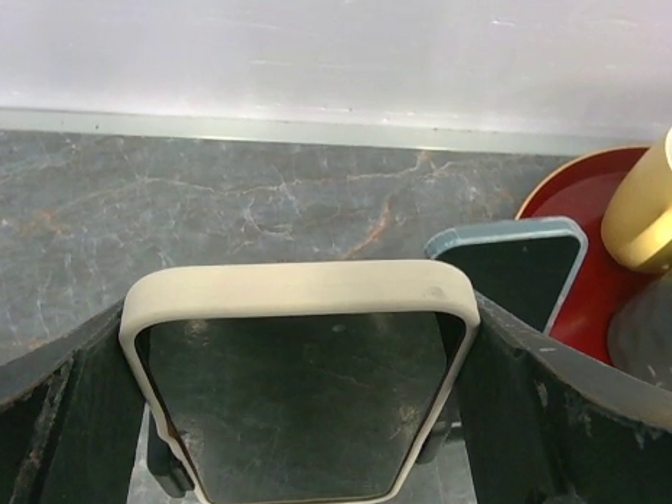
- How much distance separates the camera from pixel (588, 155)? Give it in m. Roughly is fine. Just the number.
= 0.45
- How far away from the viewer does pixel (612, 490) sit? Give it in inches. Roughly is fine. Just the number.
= 3
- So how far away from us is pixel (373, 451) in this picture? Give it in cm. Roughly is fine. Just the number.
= 18
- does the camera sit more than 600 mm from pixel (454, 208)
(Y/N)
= N
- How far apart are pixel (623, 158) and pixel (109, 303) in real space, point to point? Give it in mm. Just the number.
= 409
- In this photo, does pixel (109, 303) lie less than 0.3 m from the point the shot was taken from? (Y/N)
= N
